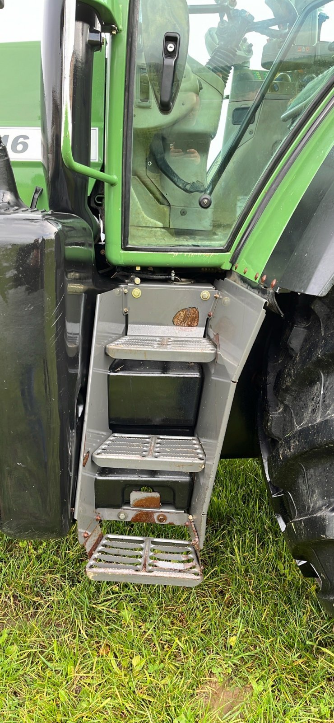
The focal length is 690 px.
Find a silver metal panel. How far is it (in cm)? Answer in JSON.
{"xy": [223, 383], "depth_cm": 203.8}
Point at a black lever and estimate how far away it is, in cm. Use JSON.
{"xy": [169, 69], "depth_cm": 194.2}
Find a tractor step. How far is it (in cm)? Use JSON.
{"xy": [145, 561], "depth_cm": 213.3}
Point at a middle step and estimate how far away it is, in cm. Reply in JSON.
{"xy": [152, 453], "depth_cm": 214.0}
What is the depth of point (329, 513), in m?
1.75
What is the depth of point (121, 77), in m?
1.97
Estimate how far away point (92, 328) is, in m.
2.16
